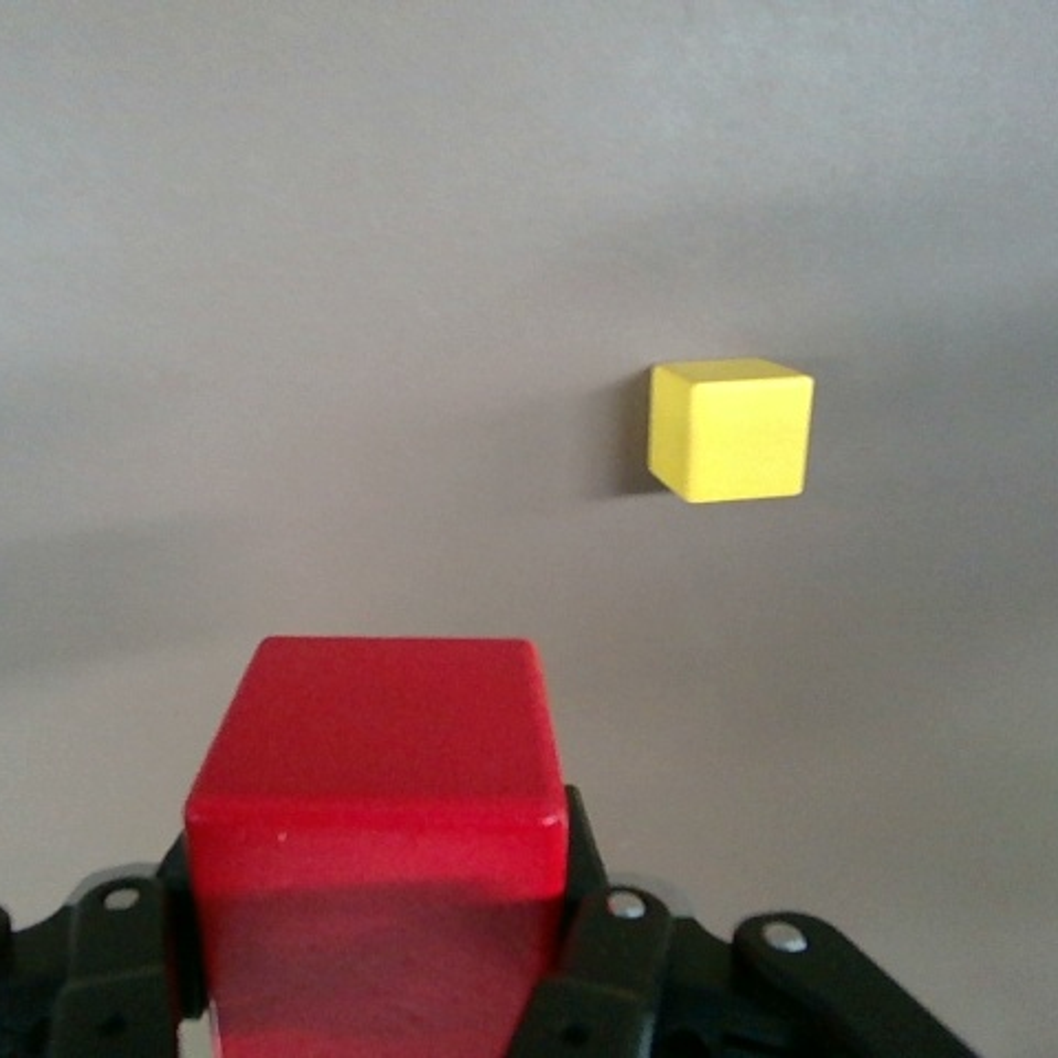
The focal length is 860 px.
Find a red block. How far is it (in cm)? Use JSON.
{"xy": [380, 810], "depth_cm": 11.1}
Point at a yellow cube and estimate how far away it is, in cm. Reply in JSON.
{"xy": [732, 419], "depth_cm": 33.3}
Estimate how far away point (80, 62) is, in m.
0.317
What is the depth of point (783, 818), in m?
0.476
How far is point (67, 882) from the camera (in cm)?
44.6
